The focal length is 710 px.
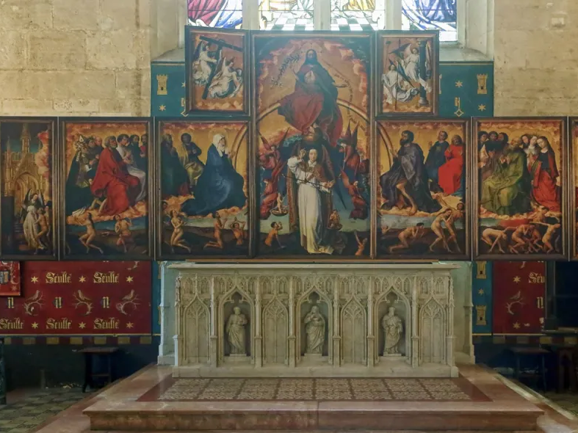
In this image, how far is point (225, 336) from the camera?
7.98 m

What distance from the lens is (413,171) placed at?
300 inches

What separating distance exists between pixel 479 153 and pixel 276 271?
2.56 metres

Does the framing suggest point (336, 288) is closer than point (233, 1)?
Yes

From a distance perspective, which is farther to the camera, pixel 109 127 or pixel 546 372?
pixel 546 372

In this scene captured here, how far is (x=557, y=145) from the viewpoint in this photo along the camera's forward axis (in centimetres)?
750

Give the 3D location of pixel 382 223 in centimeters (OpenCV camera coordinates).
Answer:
(101, 8, 763)

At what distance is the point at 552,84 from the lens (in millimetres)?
9362

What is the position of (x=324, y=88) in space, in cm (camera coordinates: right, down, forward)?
(38, -139, 767)

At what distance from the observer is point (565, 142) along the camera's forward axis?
748cm

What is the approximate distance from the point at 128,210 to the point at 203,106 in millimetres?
1387

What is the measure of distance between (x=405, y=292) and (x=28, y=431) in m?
4.15

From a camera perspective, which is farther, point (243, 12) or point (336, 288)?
point (243, 12)

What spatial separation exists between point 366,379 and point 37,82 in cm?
578

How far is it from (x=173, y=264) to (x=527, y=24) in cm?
565

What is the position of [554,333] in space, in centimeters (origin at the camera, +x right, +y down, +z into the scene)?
(352, 155, 923)

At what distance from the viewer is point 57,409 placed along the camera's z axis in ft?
27.4

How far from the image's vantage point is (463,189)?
7.59 m

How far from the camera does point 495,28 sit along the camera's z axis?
9.40 metres

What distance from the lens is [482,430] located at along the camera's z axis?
6.37 m

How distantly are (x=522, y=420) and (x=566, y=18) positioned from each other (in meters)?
5.64
